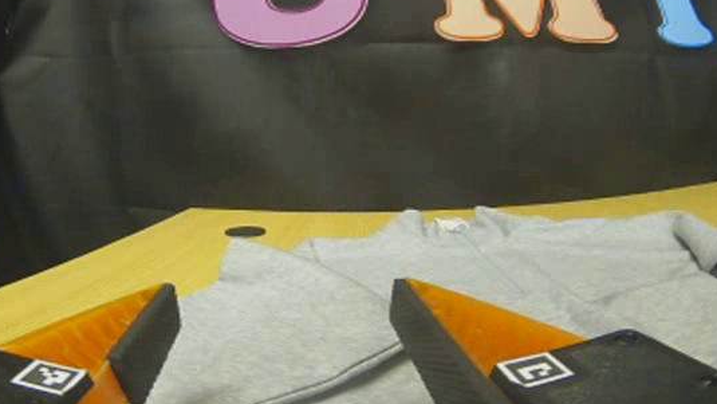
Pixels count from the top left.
I wonder if point (146, 368) is further away from the camera than point (47, 380).
yes

From the camera, how far is point (475, 117)? No need to be exact.
653 millimeters

camera to point (103, 381) distance pls
No need to be exact.
79 millimeters

How much distance separates the camera from point (429, 65)? No need to be exact.
632 millimeters

